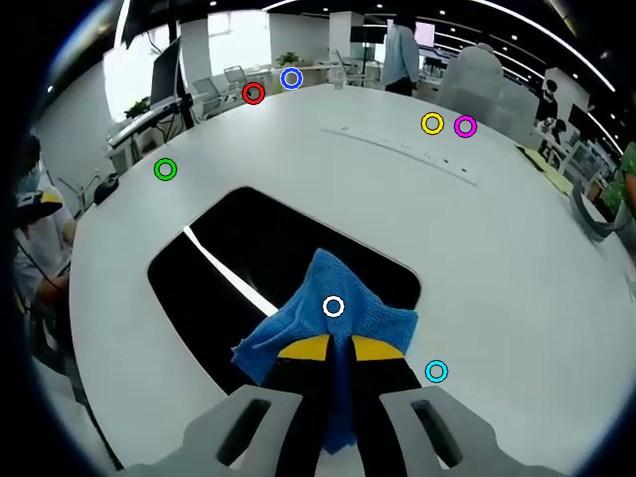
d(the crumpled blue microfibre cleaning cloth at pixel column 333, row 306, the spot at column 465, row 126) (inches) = 28.5
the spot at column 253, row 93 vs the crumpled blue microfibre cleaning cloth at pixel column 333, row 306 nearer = crumpled blue microfibre cleaning cloth at pixel column 333, row 306
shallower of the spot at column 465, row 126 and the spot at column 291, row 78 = spot at column 465, row 126
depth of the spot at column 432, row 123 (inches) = 18.3
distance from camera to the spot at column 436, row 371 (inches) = 4.7
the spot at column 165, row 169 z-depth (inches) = 12.9
